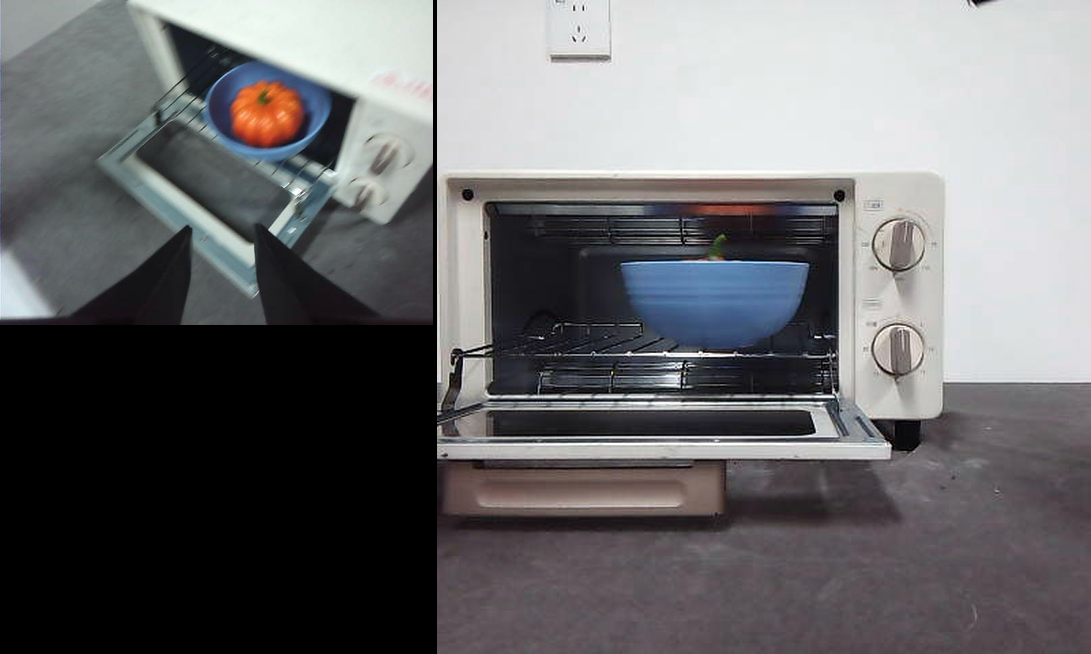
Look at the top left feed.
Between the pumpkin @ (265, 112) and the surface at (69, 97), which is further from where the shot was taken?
Looking at the surface at (69, 97) and the pumpkin @ (265, 112), the one further back is the surface at (69, 97).
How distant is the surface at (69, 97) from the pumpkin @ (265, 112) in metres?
The distance from the pumpkin @ (265, 112) to the surface at (69, 97) is 0.434 m.
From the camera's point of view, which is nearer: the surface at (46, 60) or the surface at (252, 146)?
In the comparison between the surface at (46, 60) and the surface at (252, 146), the closer to the camera is the surface at (252, 146).
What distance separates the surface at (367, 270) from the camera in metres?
In this image, the depth of the surface at (367, 270) is roughly 0.354 m.
